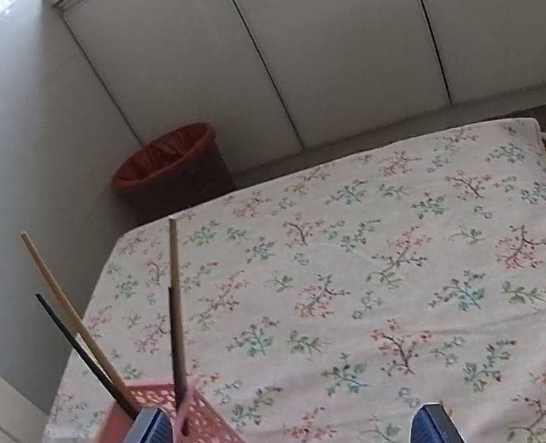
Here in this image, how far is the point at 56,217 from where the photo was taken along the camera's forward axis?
2.817 ft

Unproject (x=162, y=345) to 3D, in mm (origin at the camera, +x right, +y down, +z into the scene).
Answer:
(-123, 134, 497)

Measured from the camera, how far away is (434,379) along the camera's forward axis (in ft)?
1.10

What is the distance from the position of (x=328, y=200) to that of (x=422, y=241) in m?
0.15

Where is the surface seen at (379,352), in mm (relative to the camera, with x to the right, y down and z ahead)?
(89, 109, 378)

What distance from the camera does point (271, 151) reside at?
123.7 centimetres

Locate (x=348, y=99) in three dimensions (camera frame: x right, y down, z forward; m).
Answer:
(0.182, -0.305, 1.135)

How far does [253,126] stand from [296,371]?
0.88 m

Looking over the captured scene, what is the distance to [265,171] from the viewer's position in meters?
1.28

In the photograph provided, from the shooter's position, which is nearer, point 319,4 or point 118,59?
point 319,4

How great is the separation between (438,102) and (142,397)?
1.03 metres

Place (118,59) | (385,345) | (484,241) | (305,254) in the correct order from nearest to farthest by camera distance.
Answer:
(385,345) < (484,241) < (305,254) < (118,59)

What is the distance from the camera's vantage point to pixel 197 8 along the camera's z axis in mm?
1016

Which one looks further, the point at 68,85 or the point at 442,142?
the point at 68,85

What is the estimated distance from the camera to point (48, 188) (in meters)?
0.86

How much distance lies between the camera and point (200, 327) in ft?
1.62

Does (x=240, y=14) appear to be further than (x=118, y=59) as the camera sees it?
No

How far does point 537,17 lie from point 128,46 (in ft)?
3.24

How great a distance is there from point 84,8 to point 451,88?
3.011ft

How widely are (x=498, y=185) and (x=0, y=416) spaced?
2.070ft

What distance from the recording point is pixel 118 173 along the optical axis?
1086mm

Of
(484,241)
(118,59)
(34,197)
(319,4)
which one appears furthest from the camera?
(118,59)

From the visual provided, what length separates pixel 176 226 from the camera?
0.65 metres
